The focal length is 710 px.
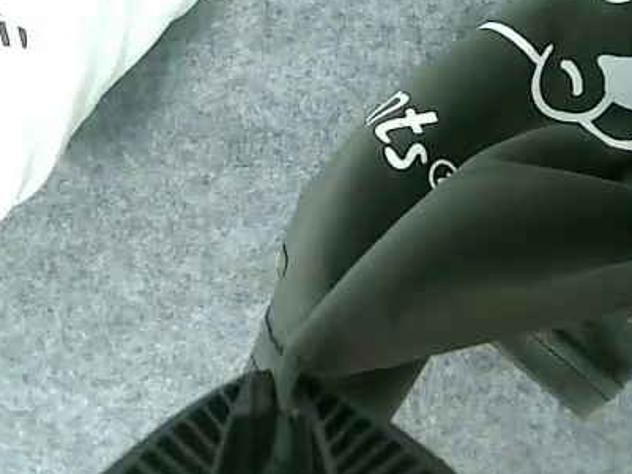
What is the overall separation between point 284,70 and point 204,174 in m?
0.042

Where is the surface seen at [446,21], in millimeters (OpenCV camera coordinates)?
(40, -66, 224)

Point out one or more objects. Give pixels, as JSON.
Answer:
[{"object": "shirt", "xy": [577, 205]}]

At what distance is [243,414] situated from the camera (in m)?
0.116

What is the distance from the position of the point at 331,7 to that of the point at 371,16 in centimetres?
1.3

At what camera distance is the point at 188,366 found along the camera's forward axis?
0.251m

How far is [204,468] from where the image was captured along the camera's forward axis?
4.03 inches

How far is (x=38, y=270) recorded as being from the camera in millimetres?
250

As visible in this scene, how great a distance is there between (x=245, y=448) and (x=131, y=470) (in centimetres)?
2.1

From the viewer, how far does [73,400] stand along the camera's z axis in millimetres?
259

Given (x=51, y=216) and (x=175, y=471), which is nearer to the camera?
(x=175, y=471)

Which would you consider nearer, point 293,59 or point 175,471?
point 175,471

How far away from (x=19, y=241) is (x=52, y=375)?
0.050 metres

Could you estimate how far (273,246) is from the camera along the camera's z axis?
240 mm

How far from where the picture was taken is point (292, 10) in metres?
0.226

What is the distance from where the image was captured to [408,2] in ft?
0.737

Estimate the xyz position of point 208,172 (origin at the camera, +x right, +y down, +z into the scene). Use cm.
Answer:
(-3.5, -2.1, 23.5)
